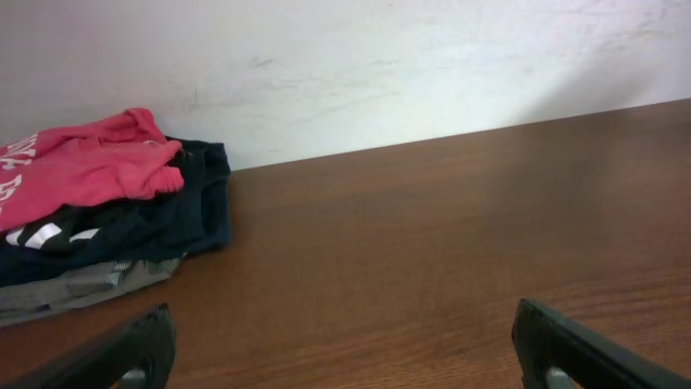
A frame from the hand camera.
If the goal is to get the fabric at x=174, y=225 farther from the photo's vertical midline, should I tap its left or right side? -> right
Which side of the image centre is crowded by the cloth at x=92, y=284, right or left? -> left
